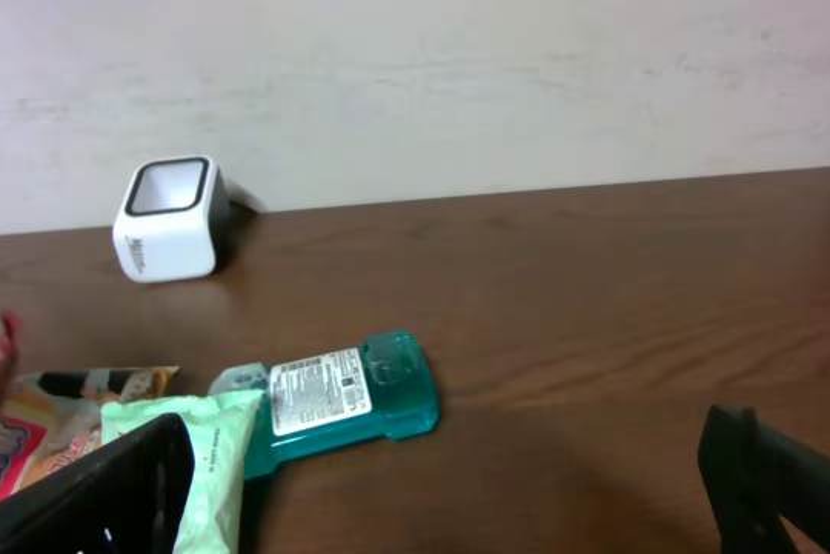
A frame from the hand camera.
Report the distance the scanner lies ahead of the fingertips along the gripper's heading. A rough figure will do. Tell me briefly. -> 35 cm from the fingertips.
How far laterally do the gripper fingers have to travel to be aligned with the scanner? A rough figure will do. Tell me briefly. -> 24 cm to the left or so.
